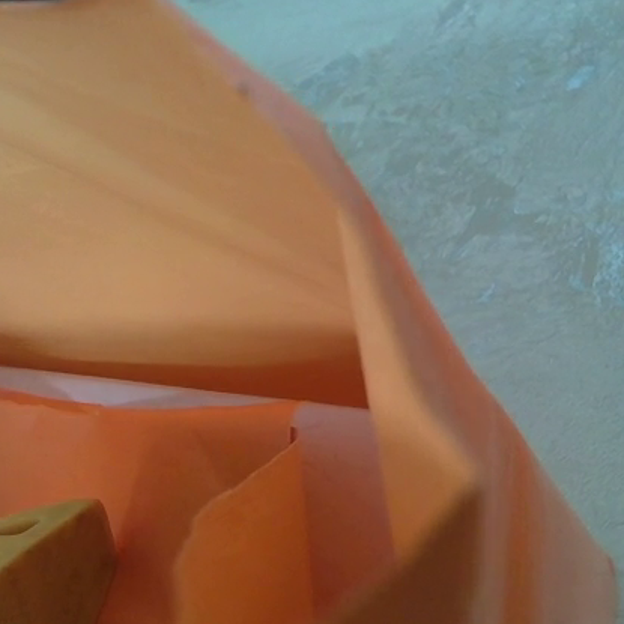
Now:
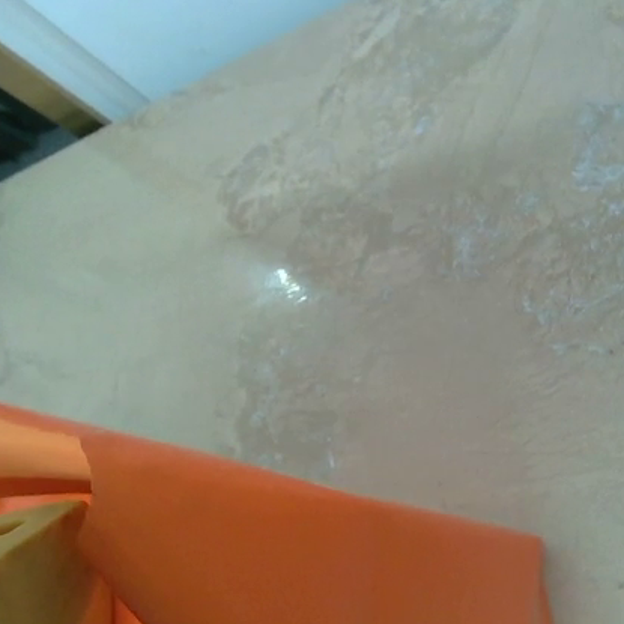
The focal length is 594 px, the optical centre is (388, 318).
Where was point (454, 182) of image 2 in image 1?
[616, 166]
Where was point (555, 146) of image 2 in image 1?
out of view
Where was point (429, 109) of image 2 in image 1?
[595, 57]
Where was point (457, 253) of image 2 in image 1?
[603, 265]
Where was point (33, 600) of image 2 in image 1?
on the gripper
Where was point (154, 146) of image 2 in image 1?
[213, 28]
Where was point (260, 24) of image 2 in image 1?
out of view
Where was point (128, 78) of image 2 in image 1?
out of view
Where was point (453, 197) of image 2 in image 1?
[610, 186]
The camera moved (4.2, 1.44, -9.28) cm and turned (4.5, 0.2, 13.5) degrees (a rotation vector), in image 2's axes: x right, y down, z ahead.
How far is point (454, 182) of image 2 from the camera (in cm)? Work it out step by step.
Same point in image 1: (616, 166)
Lens distortion: small
Corrected for the turn = (616, 166) rotated by (-4.5, -0.2, -13.5) degrees = (574, 167)
Disparity in x = 574 - 454 = 120 px
Pixels from centre = 574 - 388 = 186 px
Depth = (focal length * move right - pixels from centre * move ahead) / disparity = (594 * 4.2 - 186 * (-9.28)) / 120 = (2494.8 - (-1726.08)) / 120 = 4220.88 / 120 = 35.2 cm
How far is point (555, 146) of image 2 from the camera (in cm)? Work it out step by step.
Same point in image 1: out of view, so can't triangulate
Depth: about 32.7 cm
